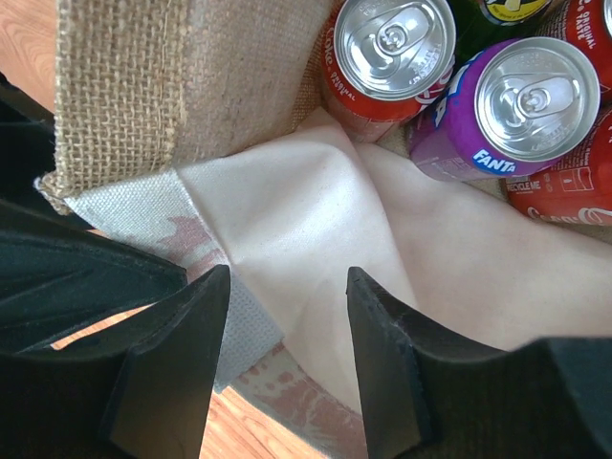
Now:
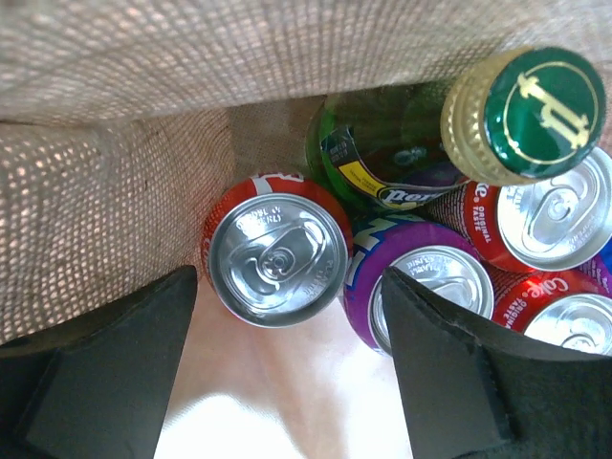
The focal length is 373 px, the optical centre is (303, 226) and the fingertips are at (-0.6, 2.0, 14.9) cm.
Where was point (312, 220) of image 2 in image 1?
[426, 3]
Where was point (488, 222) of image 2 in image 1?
[593, 26]
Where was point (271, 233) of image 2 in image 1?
[389, 12]
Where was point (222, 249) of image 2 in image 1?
[346, 24]
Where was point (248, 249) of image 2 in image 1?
[368, 26]
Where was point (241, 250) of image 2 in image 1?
[362, 27]
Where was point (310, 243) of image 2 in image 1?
[423, 20]
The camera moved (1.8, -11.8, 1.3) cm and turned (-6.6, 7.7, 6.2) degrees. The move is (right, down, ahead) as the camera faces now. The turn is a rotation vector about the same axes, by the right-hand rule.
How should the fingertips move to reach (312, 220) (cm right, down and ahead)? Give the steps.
Same point in image 1: (426, 3)
Lens distortion: small
With the camera's turn undone = (426, 3) rotated by (6.6, -7.7, -6.2) degrees = (352, -62)
Disparity in y = -62 - 220 = -282 px
Pixels from centre = -62 - 226 = -288 px
Depth = (focal length × move down - pixels from centre × move ahead) / disparity = (373 × (-11.8) - (-288) × 1.3) / (-282) = (-4401.4 - (-374.4)) / (-282) = -4027 / (-282) = 14.3 cm
Right of the camera = (x - centre x) × depth / focal length = (312 - 303) × 14.3 / 373 = 0.3 cm
Down from the camera = (y - centre y) × depth / focal length = (220 - 226) × 14.3 / 373 = -0.2 cm
From the fingertips = (right, down, depth) - fingertips = (0.3, -0.2, 14.3) - (-0.6, 2.0, 14.9) = (0.9, -2.2, -0.6) cm
If I closed now, would that point be between the fingertips? no
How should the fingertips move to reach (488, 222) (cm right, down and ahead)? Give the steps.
Same point in image 1: (593, 26)
Lens distortion: small
With the camera's turn undone = (593, 26) rotated by (6.6, -7.7, -6.2) degrees = (513, -40)
Disparity in y = -40 - 222 = -262 px
Pixels from centre = -40 - 226 = -266 px
Depth = (focal length × move down - pixels from centre × move ahead) / disparity = (373 × (-11.8) - (-266) × 1.3) / (-262) = (-4401.4 - (-345.8)) / (-262) = -4055.6 / (-262) = 15.5 cm
Right of the camera = (x - centre x) × depth / focal length = (488 - 303) × 15.5 / 373 = 7.7 cm
Down from the camera = (y - centre y) × depth / focal length = (222 - 226) × 15.5 / 373 = -0.2 cm
From the fingertips = (right, down, depth) - fingertips = (7.7, -0.2, 15.5) - (-0.6, 2.0, 14.9) = (8.3, -2.2, 0.6) cm
If I closed now, would that point be between the fingertips? no
